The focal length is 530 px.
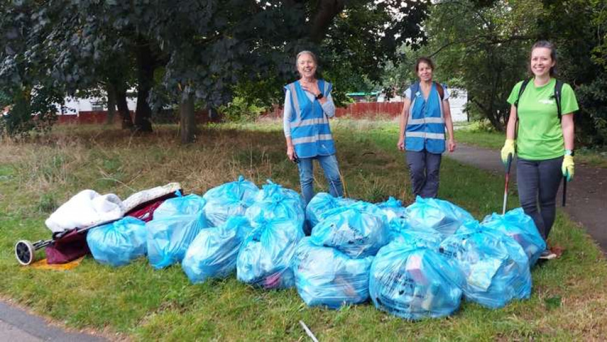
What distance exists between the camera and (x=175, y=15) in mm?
6742

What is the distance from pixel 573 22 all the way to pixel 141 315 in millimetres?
11246

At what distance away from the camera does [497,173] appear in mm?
9461

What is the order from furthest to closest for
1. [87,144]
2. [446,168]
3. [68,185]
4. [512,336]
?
[87,144] → [446,168] → [68,185] → [512,336]

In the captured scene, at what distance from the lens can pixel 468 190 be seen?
282 inches

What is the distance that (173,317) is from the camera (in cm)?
355

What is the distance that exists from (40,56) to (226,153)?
11.0 ft

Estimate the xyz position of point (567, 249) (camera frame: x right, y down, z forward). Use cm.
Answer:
(227, 68, 457)

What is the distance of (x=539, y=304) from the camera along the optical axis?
347 cm

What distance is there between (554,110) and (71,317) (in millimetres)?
3839

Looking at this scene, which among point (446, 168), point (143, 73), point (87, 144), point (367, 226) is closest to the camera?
point (367, 226)

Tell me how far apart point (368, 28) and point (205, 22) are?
7.07 m

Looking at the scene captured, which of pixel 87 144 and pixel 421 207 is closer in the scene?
pixel 421 207

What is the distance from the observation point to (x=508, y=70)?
809 inches

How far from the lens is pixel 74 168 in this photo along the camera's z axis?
28.8 ft

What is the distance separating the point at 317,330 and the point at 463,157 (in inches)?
395

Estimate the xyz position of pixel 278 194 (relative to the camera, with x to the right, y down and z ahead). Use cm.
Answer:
(-22, 20, 461)

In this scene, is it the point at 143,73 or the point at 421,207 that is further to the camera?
the point at 143,73

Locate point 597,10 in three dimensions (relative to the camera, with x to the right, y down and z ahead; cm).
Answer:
(621, -340, 1120)

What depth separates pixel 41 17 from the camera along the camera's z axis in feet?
25.9

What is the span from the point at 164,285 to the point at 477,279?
7.43 ft

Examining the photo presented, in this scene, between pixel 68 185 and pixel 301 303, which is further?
pixel 68 185

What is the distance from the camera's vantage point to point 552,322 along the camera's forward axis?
3.20 m
